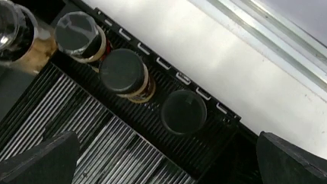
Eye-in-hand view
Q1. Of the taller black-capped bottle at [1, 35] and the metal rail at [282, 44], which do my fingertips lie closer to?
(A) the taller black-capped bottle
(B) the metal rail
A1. A

